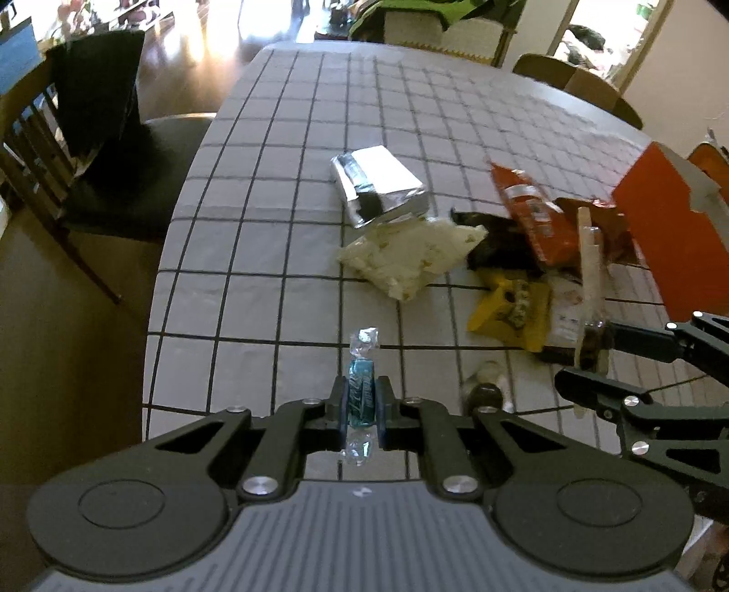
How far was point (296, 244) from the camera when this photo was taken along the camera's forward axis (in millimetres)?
239

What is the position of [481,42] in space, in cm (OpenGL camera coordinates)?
(68.6, 147.9, -142.9)

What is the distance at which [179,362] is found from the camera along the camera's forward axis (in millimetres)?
187

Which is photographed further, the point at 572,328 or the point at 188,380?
the point at 572,328

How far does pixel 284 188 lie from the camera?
0.863 feet

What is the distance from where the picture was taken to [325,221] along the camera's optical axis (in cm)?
25.3

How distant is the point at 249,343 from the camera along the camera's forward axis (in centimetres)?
20.1

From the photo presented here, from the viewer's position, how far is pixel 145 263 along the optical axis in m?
1.05

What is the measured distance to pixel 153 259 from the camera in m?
1.06

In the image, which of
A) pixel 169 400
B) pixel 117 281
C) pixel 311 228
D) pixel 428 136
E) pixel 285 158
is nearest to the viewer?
pixel 169 400

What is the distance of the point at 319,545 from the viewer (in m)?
0.04

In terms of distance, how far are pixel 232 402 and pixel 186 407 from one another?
0.03 meters

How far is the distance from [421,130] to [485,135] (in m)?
0.09

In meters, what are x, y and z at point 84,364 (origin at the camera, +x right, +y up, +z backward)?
(-0.920, -0.205, -0.850)

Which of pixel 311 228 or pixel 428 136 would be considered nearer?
pixel 311 228

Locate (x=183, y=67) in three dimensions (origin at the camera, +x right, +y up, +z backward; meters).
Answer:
(-1.316, 1.750, -1.833)

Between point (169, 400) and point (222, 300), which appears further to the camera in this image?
point (222, 300)

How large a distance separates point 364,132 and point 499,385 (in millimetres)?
266

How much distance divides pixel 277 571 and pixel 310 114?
373 mm

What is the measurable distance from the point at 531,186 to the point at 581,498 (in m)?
0.24

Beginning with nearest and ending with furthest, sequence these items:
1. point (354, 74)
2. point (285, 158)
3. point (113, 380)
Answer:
point (285, 158)
point (354, 74)
point (113, 380)

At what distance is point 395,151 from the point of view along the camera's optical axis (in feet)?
1.00

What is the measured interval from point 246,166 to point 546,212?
9.80 inches
